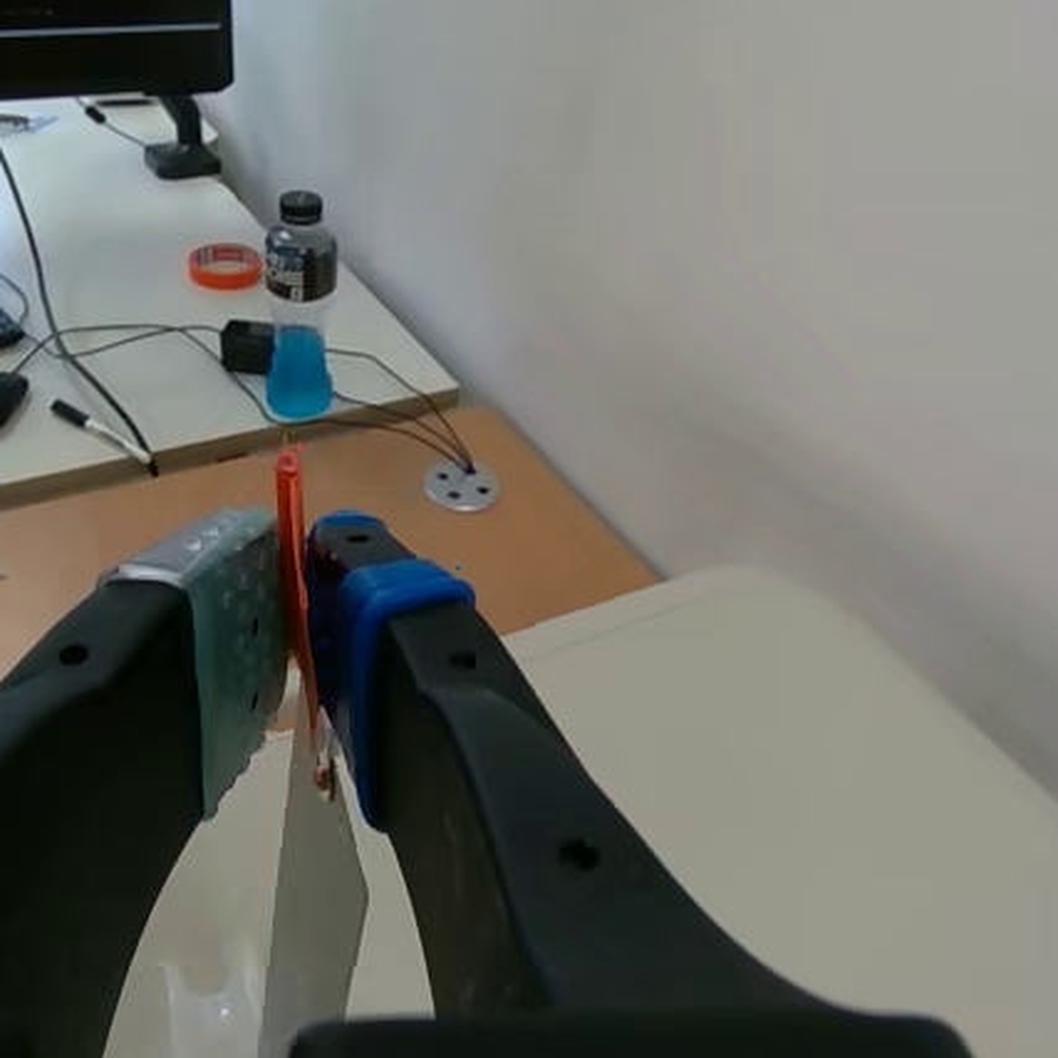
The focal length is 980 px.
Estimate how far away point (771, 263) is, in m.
0.67
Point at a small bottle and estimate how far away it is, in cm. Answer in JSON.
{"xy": [303, 251], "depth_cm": 88.8}
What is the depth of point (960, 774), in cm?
44.8
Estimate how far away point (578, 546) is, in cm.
89.5
